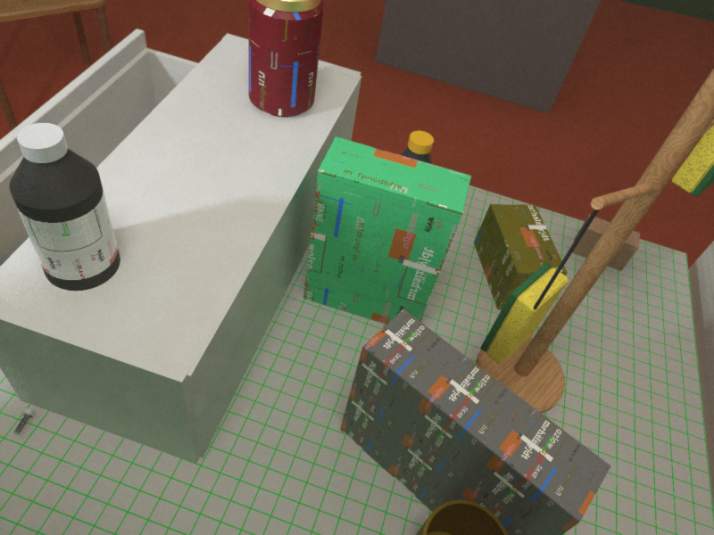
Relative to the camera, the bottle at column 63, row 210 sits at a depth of 43.3cm.
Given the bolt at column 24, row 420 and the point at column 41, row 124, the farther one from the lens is the bolt at column 24, row 420.
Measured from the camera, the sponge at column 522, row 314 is 47.3cm away.
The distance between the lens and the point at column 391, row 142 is 243.2cm.
